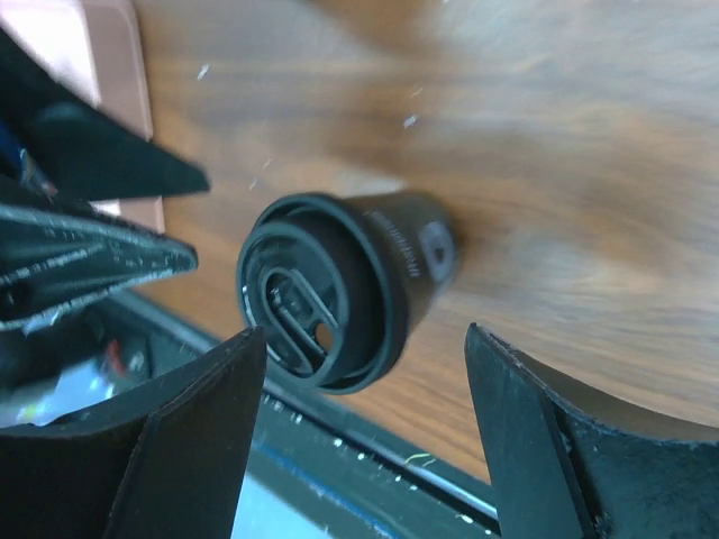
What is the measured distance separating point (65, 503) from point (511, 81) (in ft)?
0.747

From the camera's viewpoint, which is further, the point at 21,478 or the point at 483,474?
the point at 483,474

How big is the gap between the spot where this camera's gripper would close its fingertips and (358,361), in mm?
25

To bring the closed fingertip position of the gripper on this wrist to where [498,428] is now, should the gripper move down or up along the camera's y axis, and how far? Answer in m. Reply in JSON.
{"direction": "down", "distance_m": 0.019}

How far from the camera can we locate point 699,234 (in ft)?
0.628

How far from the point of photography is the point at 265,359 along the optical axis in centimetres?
14.3

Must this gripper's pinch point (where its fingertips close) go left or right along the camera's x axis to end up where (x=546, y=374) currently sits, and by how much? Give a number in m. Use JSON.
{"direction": "right", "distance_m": 0.041}

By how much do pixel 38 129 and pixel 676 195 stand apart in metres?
0.283

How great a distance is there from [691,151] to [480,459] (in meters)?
0.217

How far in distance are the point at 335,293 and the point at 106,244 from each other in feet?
0.318

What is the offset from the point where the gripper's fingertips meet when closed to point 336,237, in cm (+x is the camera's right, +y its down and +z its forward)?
(-1.1, -3.3, 1.8)

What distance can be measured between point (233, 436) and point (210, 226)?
0.293m

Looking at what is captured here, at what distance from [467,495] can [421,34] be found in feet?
0.983

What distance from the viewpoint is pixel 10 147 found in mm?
201

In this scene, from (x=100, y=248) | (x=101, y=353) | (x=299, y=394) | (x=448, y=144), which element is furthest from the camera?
(x=101, y=353)

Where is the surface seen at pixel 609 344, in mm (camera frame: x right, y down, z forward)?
(124, 35, 227)

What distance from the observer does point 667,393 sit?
21.9 cm

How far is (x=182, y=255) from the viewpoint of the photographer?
0.191 meters

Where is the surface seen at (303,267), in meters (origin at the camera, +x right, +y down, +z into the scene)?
(-0.025, -0.003, 0.170)

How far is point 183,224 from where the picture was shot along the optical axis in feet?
1.287

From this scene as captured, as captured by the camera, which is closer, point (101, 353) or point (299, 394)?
point (299, 394)

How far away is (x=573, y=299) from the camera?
0.230 meters

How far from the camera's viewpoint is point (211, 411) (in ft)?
0.311

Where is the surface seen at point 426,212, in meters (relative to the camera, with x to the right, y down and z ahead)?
(0.029, -0.032, 0.224)

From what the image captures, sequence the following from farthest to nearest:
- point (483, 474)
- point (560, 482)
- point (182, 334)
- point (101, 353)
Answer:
point (101, 353)
point (182, 334)
point (483, 474)
point (560, 482)

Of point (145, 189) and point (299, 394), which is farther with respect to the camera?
point (299, 394)

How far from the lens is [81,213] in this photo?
16.8 centimetres
